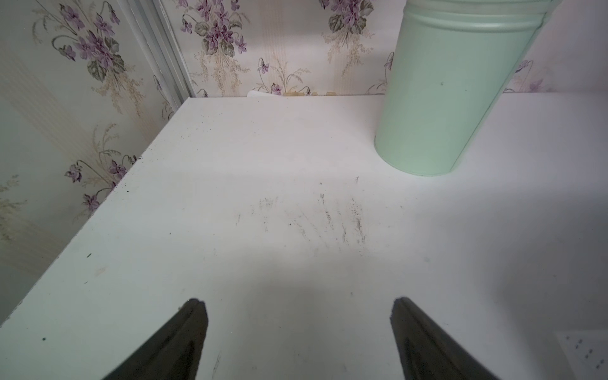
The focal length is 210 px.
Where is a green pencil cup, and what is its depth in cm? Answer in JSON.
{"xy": [463, 44], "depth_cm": 15.6}
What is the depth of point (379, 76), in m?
0.394
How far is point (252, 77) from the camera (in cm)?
41.3
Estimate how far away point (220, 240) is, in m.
0.209
